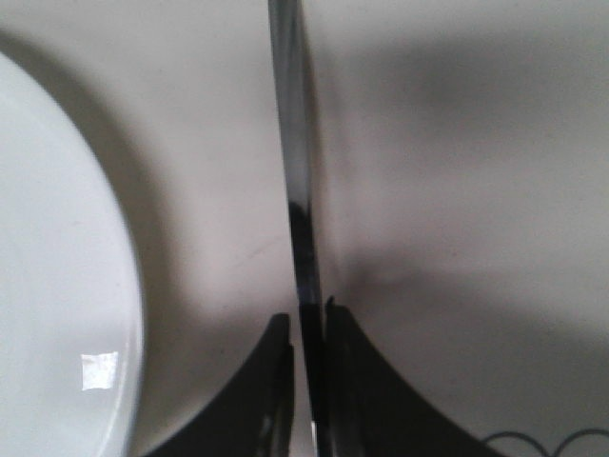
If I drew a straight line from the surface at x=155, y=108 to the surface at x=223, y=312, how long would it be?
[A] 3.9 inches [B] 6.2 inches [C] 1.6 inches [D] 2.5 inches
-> [D] 2.5 inches
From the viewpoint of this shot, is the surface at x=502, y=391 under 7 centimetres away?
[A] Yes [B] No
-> [B] No
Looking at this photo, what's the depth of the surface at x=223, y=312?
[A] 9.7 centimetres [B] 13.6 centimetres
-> [B] 13.6 centimetres
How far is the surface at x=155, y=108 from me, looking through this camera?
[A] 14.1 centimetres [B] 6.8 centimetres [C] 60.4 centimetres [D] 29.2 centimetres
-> [A] 14.1 centimetres
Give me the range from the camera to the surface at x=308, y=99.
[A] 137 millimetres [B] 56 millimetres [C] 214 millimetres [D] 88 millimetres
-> [A] 137 millimetres
